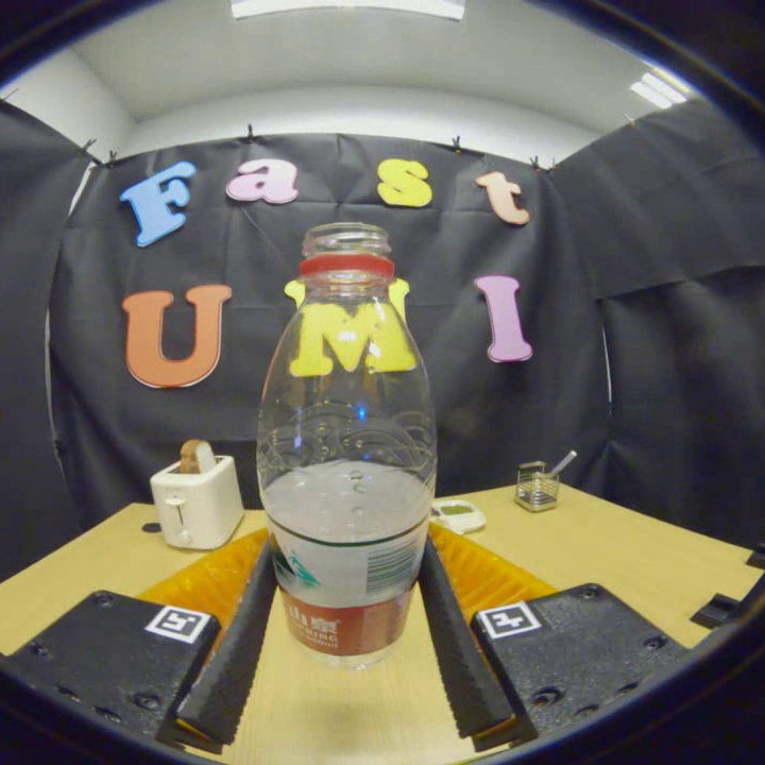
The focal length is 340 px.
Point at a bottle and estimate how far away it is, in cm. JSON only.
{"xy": [345, 412], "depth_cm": 9.6}
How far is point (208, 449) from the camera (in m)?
0.660
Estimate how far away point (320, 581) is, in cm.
9.9
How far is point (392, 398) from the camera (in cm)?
9.9
